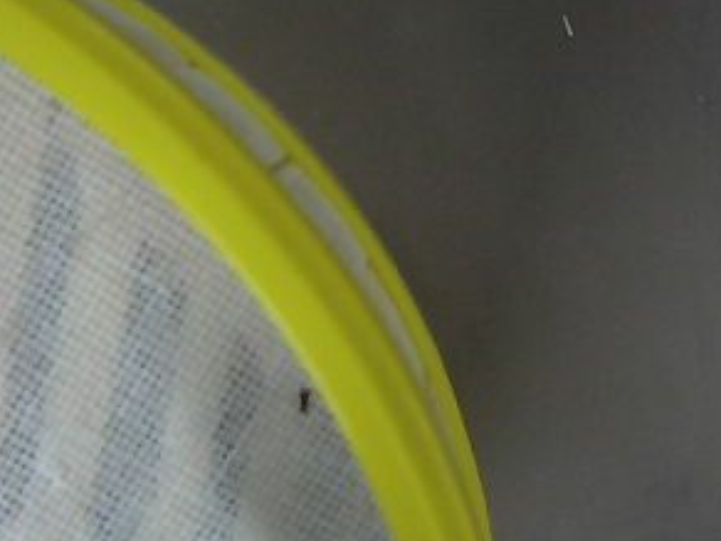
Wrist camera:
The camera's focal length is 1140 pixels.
Q1. How much more distant than the point at [398, 314] is the point at [507, 458] in mm? Digits only.
A1. 139

Q2. Is the point at [467, 198] nearer than 400 millimeters to the camera or not? (yes/no)
A2. Yes.

Q3. How far apart are the point at [640, 114] and the point at [467, 198] in real space, point to point in mm? Digits only.
A3. 45

Q4. Find the depth of the point at [640, 114]. Answer in mm. Digits only.
A4. 268

Q5. Find the depth of the point at [383, 151]. Answer in mm. Digits only.
A5. 269

Q6. Estimate depth: the point at [596, 243]. Answer in mm. Digits only.
A6. 271

Q7. Tell me the distance between the point at [398, 314] and the point at [507, 458]. Answer in mm. Digits only.
A7. 148

